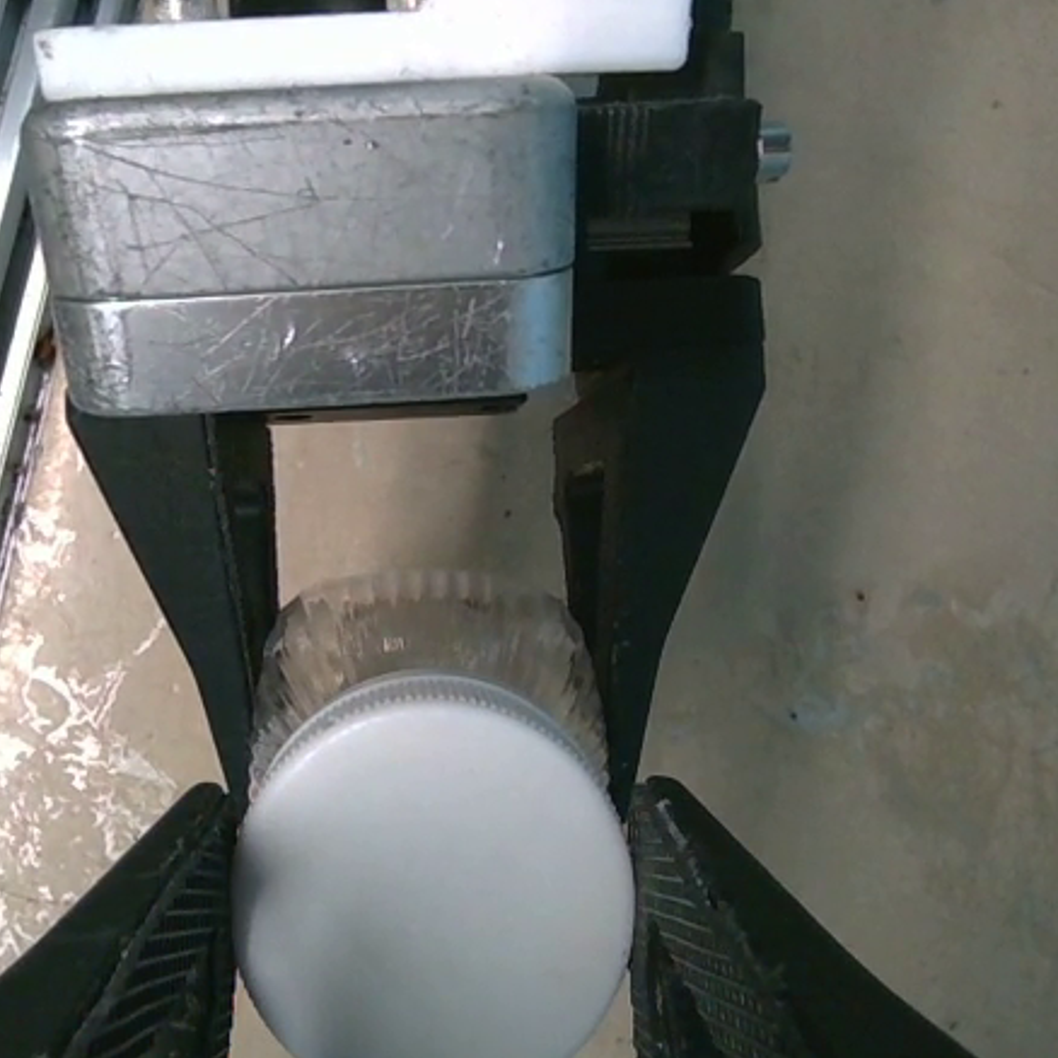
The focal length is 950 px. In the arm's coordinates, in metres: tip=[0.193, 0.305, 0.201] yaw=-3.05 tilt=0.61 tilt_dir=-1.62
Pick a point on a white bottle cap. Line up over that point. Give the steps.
White bottle cap: pixel (433, 923)
Going straight down, the gripper lands at: (435, 829)
Offset right in the image ≈ -0.002 m
Offset up in the image ≈ -0.007 m
Image right, in the arm's axes = (cos(yaw), sin(yaw)) = (cos(-3.05), sin(-3.05)) = (-0.996, -0.091)
Image up, in the arm's axes = (-sin(yaw), cos(yaw)) = (0.091, -0.996)
Move = offset right × image right + offset up × image up = -0.002 × (-0.996, -0.091) + (-0.007) × (0.091, -0.996) = (0.001, 0.007) m
Target = tip + move = (0.193, 0.305) + (0.001, 0.007) = (0.194, 0.312) m
Length of the move = √(0.001² + 0.007²) = 0.007 m
Lined up already (within 0.02 m)? 0.007 < 0.02, so yes
